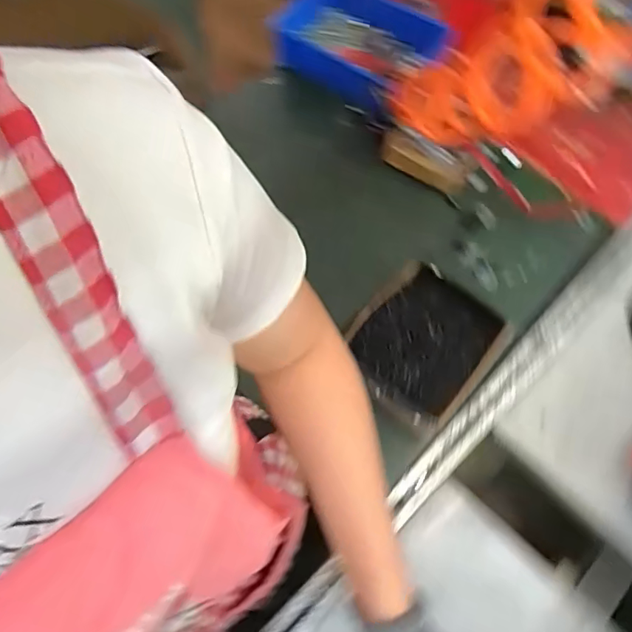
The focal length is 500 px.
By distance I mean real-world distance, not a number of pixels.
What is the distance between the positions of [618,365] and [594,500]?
215mm

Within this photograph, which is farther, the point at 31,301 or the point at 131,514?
the point at 131,514

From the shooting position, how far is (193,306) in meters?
0.227

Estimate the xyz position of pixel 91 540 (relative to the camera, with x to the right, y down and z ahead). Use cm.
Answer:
(-10.7, 10.7, 24.1)

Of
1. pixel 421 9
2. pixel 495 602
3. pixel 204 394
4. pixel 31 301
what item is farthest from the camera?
pixel 421 9

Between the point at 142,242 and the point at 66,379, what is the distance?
62mm

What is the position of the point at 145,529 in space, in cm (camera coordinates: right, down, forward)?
(-8.6, 10.8, 25.5)

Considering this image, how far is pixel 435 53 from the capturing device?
2.988 ft

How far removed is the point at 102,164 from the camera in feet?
0.614

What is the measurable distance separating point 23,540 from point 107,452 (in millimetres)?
52

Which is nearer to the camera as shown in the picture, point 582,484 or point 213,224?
point 213,224

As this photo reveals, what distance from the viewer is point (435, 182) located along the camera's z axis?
2.923 feet

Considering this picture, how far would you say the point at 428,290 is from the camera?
75.8 cm

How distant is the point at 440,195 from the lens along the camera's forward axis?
2.930ft

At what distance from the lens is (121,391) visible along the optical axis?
218 mm

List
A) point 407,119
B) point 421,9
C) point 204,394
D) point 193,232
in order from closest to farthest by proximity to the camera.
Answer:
point 193,232 → point 204,394 → point 407,119 → point 421,9

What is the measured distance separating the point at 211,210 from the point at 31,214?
0.071 m

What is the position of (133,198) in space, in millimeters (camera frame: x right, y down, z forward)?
(-71, -46, 195)

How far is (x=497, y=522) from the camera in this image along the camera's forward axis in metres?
0.668

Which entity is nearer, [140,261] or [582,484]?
[140,261]

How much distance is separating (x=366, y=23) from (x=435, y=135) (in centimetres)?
30.5

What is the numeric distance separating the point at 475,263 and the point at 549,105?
16.09 inches

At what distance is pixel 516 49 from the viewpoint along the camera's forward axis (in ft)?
3.045
